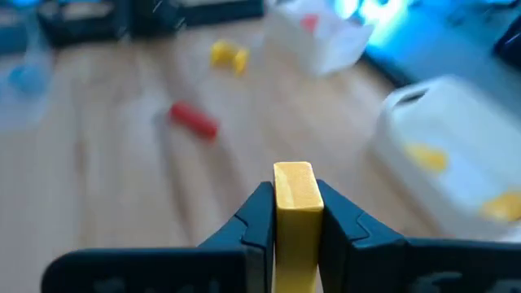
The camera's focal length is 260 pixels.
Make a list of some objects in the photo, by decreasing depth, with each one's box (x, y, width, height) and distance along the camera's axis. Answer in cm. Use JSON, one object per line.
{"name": "red object", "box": [300, 14, 19, 19], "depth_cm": 54.6}
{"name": "yellow plastic toy", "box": [211, 40, 38, 36], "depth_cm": 47.2}
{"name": "yellow object", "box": [233, 49, 16, 26], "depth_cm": 45.6}
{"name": "clear plastic container", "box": [0, 0, 52, 131], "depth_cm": 44.1}
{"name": "white box", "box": [265, 0, 109, 76], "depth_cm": 43.4}
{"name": "white plastic bin", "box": [371, 77, 150, 164], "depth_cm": 40.5}
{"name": "red object", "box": [169, 102, 49, 38], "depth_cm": 38.3}
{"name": "yellow object", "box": [406, 144, 43, 29], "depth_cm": 36.5}
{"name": "blue object", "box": [8, 64, 38, 34], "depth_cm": 35.1}

